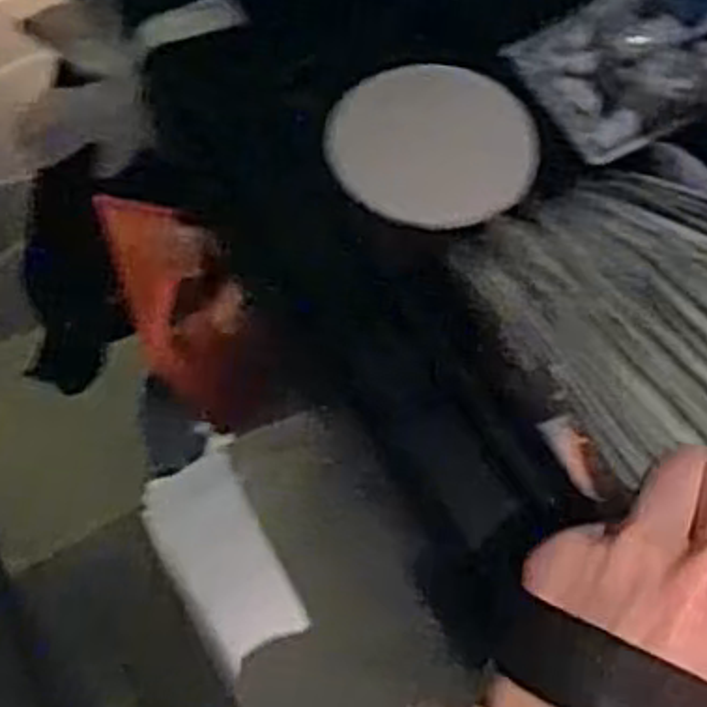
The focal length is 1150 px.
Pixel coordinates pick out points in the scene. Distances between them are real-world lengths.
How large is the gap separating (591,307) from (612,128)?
11.9cm

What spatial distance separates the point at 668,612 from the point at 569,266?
0.188m

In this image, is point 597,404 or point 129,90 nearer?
point 597,404

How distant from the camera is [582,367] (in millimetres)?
395

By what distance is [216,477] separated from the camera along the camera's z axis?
27.65 inches

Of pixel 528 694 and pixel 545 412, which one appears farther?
pixel 545 412

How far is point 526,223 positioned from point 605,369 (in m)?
0.064

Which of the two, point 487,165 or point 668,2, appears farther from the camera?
point 668,2

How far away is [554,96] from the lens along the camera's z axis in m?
0.527

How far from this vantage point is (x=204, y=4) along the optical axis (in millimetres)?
537

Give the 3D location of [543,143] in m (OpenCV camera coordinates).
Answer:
(0.081, -0.089, 0.488)

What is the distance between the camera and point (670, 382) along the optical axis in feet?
1.279

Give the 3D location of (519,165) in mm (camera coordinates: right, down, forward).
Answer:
(70, -78, 480)

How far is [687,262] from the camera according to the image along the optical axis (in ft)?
1.341

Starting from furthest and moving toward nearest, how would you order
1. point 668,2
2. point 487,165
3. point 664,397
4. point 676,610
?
1. point 668,2
2. point 487,165
3. point 664,397
4. point 676,610

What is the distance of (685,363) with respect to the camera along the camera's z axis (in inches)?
15.45

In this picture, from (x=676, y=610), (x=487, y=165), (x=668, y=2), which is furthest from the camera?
(x=668, y=2)

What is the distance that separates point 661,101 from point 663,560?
32.1 centimetres

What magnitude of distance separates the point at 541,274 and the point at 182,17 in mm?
231

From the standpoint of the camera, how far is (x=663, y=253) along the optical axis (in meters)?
0.411

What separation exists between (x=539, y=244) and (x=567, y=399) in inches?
2.42

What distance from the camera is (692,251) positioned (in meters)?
0.410

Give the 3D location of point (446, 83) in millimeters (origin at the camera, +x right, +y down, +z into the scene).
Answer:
(41, -116, 501)
